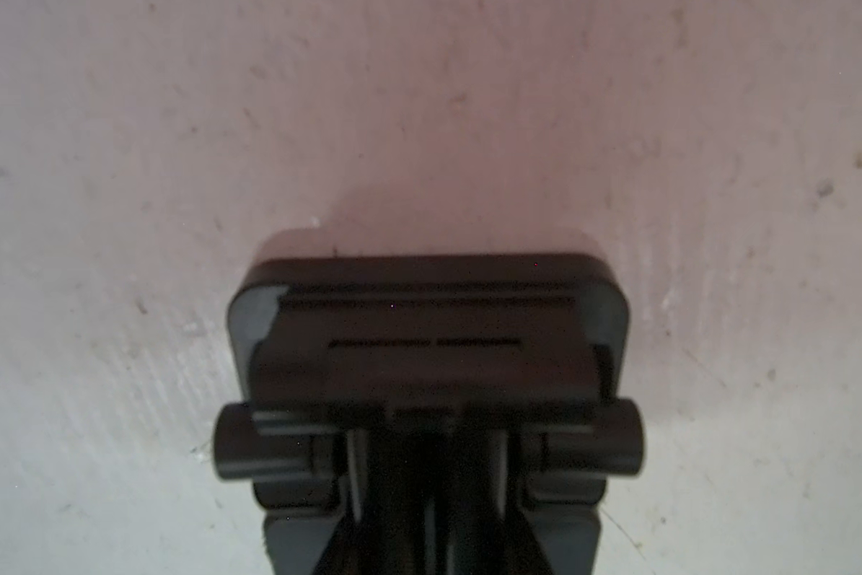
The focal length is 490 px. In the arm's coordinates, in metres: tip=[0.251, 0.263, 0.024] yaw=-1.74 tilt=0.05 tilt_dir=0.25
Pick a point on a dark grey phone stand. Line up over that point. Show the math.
Dark grey phone stand: pixel (413, 336)
Spot straight below the gripper: (439, 538)
Gap right in the picture ≈ -0.005 m
Gap up in the picture ≈ 0.045 m
Picture right, in the arm's axes = (cos(yaw), sin(yaw)) = (cos(-1.74), sin(-1.74)) = (-0.168, -0.986)
Picture up, in the arm's axes = (-sin(yaw), cos(yaw)) = (0.986, -0.168)
Move = gap right · picture right + gap up · picture up = -0.005 · (-0.168, -0.986) + 0.045 · (0.986, -0.168) = (0.045, -0.003) m
Goal = tip + move = (0.251, 0.263) + (0.045, -0.003) = (0.296, 0.260) m
Distance to move = √(0.045² + (-0.003)²) = 0.045 m
Already lined up (within 0.02 m)? 0.045 ≥ 0.02, so no
